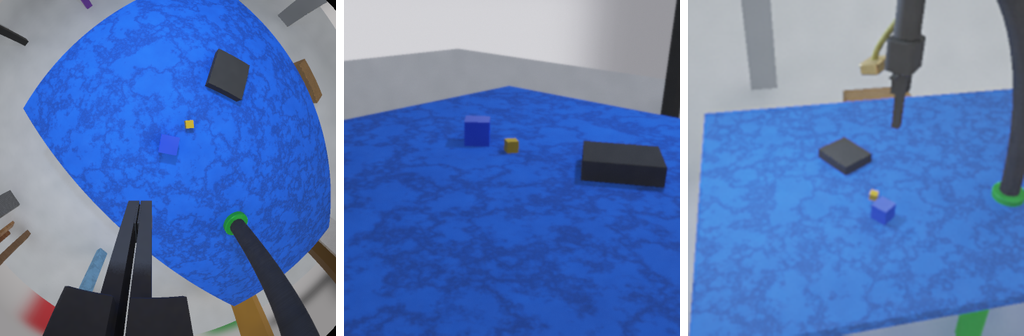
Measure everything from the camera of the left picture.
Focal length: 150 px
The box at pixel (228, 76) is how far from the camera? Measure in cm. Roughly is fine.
33 cm, roughly.
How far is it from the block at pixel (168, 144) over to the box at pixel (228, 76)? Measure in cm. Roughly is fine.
Around 25 cm, point to point.
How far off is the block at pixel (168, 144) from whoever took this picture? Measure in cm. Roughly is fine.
It's about 35 cm away.
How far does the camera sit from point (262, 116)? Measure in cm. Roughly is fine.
Point (262, 116) sits about 39 cm away.
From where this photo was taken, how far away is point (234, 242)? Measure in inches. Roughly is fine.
About 20 in from the camera.
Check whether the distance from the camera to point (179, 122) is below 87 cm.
yes
